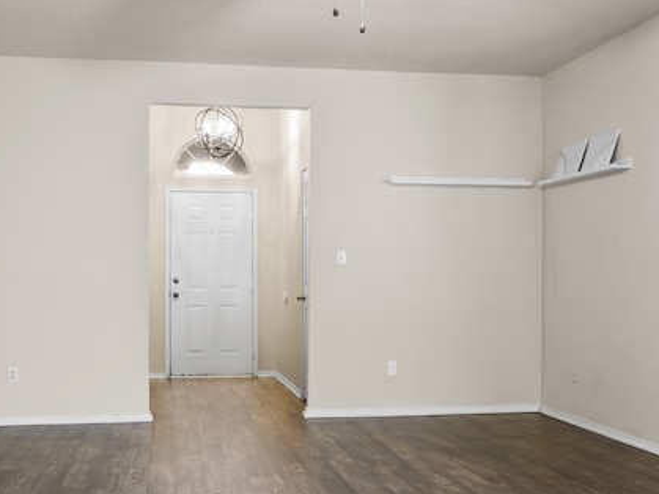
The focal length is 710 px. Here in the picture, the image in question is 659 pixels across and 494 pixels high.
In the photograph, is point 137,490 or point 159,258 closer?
point 137,490

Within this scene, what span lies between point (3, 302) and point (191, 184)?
10.1ft

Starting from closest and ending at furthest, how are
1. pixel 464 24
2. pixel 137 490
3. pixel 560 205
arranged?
pixel 137 490, pixel 464 24, pixel 560 205

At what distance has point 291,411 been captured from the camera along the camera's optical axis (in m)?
5.79

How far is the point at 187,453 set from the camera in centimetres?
431

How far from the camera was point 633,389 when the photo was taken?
4.77 metres

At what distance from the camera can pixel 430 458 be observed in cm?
429

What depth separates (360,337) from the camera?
568 cm

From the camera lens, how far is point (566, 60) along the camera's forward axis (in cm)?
561

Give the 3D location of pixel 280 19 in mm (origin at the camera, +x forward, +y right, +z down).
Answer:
(4579, -316, -1444)

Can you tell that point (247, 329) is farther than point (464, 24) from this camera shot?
Yes

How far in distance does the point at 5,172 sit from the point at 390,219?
299cm

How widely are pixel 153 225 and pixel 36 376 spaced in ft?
9.62

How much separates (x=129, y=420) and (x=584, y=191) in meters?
3.81

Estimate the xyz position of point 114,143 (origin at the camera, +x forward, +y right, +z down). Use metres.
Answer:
(5.35, -1.64, -0.79)

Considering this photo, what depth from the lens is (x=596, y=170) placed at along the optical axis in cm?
507

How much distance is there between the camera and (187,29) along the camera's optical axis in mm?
4722

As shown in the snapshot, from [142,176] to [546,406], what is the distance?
12.2ft

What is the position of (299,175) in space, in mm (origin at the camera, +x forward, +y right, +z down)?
(6758, -289, -676)

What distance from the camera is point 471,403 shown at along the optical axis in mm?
5827

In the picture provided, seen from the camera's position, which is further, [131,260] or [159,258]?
[159,258]

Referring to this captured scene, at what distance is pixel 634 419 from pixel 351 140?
287cm

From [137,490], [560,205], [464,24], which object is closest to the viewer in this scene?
[137,490]
